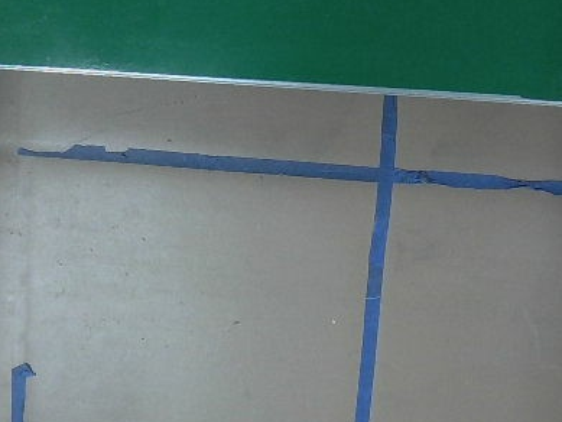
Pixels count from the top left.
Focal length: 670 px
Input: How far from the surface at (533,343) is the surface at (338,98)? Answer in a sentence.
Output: The straight-line distance between the surface at (338,98) and the surface at (533,343) is 216 mm.
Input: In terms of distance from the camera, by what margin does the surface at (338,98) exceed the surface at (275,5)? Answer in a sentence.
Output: From the viewpoint, the surface at (338,98) is farther than the surface at (275,5) by approximately 75 mm.
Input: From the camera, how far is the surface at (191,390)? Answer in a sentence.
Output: The surface at (191,390) lies at roughly 478 mm from the camera.
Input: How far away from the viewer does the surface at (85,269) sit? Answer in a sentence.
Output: The z-distance from the camera to the surface at (85,269) is 474 mm.
